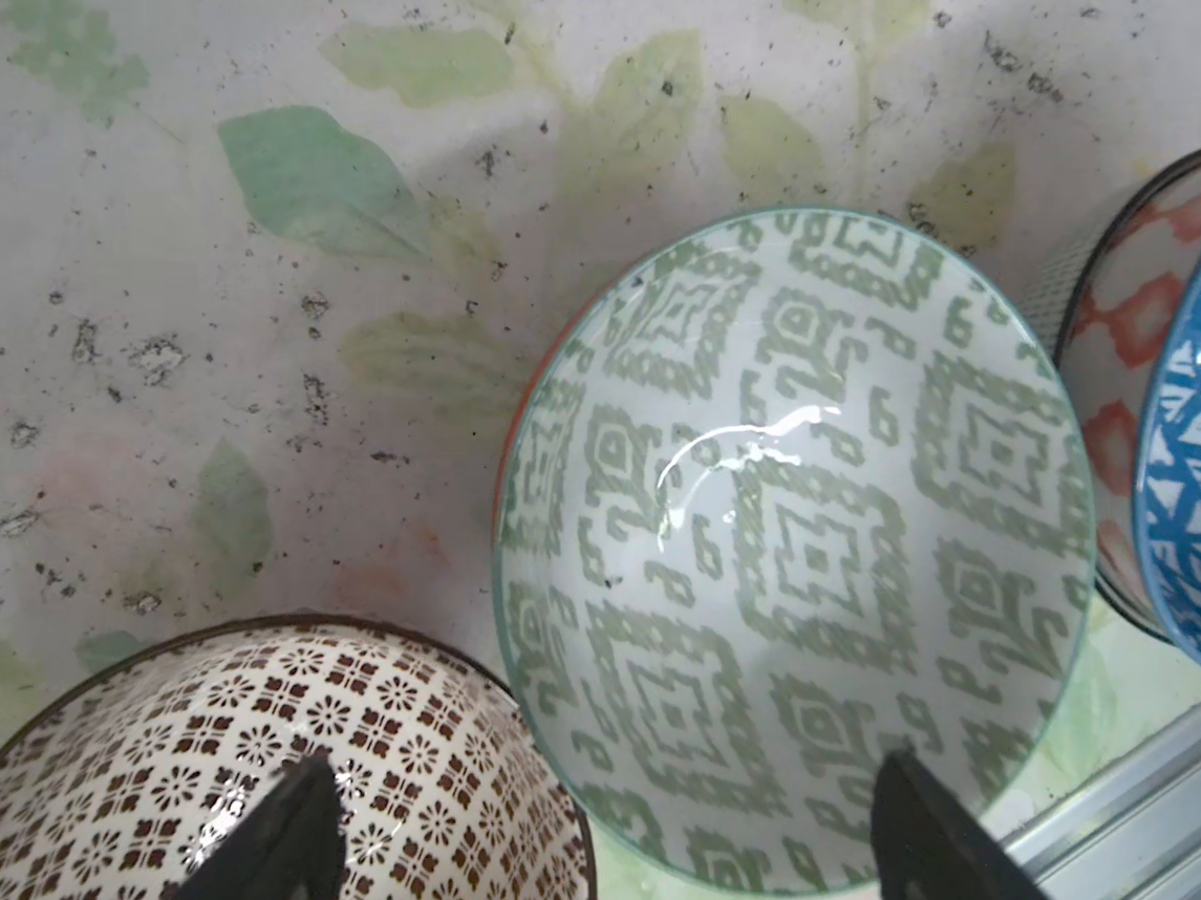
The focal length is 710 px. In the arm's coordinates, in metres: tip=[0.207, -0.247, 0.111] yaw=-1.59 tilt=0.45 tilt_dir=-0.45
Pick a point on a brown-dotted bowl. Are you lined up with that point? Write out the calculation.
Brown-dotted bowl: at (86, 827)
Going straight down, the gripper lands at: (562, 675)
Error right in the picture ≈ -0.095 m
Error up in the picture ≈ -0.035 m
Picture right, in the arm's axes = (cos(yaw), sin(yaw)) = (cos(-1.59), sin(-1.59)) = (-0.019, -1.000)
Picture up, in the arm's axes = (-sin(yaw), cos(yaw)) = (1.000, -0.019)
Move = error right × picture right + error up × picture up = -0.095 × (-0.019, -1.000) + (-0.035) × (1.000, -0.019) = (-0.033, 0.096) m
Goal = tip + move = (0.207, -0.247) + (-0.033, 0.096) = (0.174, -0.151) m
Length of the move = √((-0.033)² + 0.096²) = 0.102 m
Lined up (within 0.02 m)? 0.102 ≥ 0.02, so no
